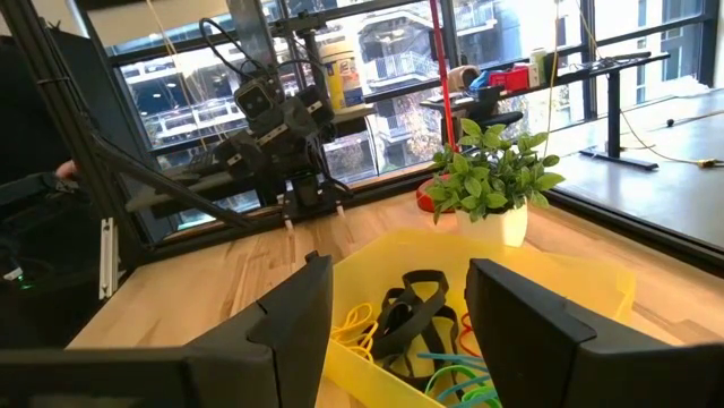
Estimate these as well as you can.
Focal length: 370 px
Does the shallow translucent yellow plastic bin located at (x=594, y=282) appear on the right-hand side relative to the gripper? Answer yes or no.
Yes
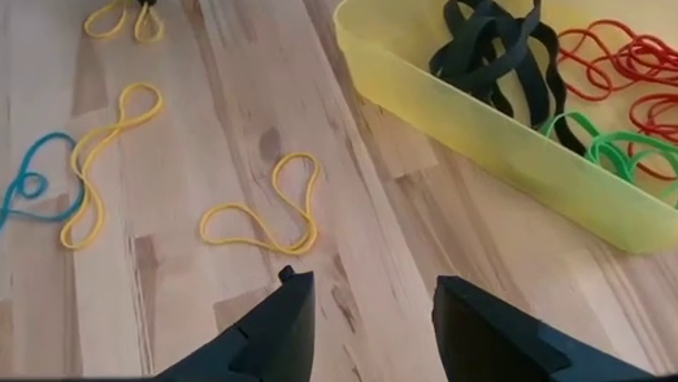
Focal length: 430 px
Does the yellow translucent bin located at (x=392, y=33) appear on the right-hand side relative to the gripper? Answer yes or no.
Yes
